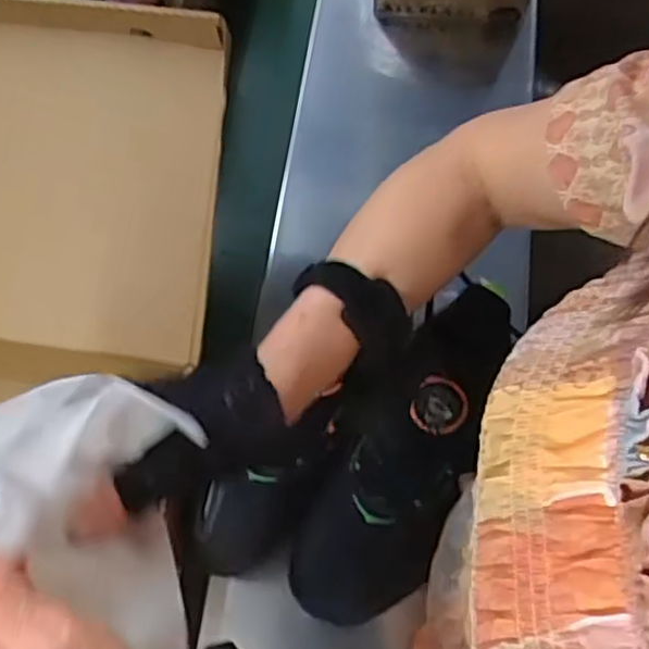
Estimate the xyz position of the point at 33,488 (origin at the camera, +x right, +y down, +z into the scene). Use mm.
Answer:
(-114, 64, 287)

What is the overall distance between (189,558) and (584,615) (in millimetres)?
344

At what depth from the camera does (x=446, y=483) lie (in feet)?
1.745

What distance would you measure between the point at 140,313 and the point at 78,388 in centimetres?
38.1

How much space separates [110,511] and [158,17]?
1.152 feet

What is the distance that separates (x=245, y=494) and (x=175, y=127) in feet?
0.952

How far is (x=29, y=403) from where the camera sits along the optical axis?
0.874 feet

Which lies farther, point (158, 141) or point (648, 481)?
point (158, 141)

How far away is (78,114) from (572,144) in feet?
1.271

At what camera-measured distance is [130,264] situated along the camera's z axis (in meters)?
0.629

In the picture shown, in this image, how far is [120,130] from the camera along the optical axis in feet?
1.878

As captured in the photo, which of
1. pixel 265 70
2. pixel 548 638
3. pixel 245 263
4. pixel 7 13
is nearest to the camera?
pixel 548 638

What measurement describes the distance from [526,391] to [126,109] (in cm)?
39.5

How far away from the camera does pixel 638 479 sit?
0.773 feet

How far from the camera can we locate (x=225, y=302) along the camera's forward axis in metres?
0.702

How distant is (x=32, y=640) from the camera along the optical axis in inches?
9.48

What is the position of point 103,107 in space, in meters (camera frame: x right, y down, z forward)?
(-0.174, -0.171, 0.559)

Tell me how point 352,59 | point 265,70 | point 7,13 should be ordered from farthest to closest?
1. point 352,59
2. point 265,70
3. point 7,13

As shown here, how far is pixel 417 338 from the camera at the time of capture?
1.755ft

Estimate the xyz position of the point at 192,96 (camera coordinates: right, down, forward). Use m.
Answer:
(-0.105, -0.181, 0.567)

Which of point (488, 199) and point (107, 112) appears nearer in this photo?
point (488, 199)

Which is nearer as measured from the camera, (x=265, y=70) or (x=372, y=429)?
(x=372, y=429)

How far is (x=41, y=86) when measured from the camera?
54.9cm
